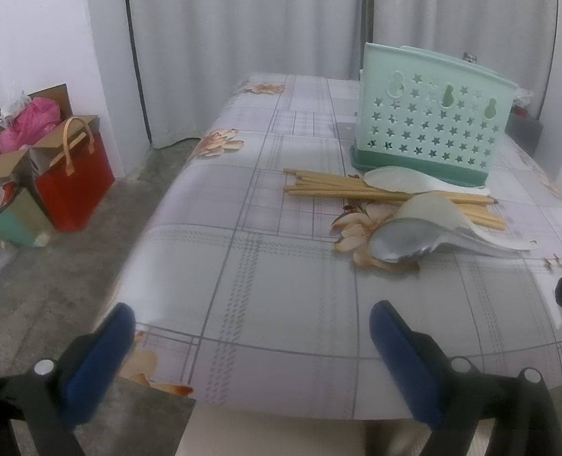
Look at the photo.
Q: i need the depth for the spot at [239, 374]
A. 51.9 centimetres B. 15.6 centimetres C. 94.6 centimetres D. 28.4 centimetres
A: B
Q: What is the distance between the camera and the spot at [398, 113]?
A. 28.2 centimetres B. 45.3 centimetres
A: A
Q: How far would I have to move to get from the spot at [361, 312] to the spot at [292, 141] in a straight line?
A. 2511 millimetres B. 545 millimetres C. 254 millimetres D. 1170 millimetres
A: C
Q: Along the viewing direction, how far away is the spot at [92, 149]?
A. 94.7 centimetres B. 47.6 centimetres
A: A
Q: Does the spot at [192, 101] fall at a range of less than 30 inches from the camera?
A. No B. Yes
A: A
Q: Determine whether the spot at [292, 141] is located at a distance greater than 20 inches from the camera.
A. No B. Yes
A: A
